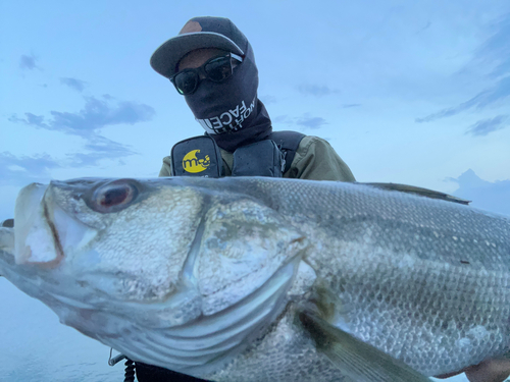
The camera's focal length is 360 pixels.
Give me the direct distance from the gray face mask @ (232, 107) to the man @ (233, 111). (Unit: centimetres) 0.8 cm
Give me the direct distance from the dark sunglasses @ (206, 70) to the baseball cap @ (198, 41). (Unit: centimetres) 5.8 cm
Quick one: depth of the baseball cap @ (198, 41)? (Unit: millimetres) 680 mm
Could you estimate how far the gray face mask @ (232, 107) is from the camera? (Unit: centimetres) 69.8 cm
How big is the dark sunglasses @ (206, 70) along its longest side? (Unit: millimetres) 140 mm
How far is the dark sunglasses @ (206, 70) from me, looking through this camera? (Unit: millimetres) 683 mm
